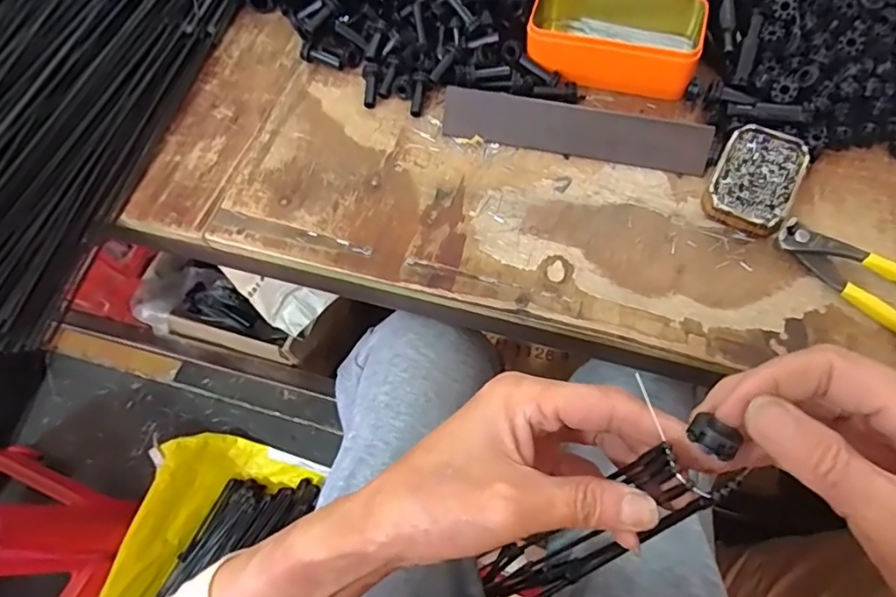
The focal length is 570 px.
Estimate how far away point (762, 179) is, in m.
0.434
